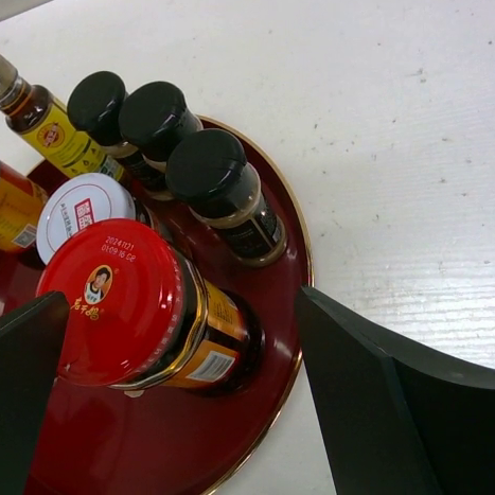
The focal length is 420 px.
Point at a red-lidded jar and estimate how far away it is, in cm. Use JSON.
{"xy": [151, 324], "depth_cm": 14.5}
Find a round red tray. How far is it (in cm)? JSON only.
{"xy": [169, 441], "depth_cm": 26.5}
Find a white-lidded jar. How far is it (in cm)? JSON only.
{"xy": [89, 198], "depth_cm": 23.4}
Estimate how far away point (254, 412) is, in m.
0.248
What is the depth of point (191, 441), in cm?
25.9
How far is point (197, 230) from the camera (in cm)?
31.2
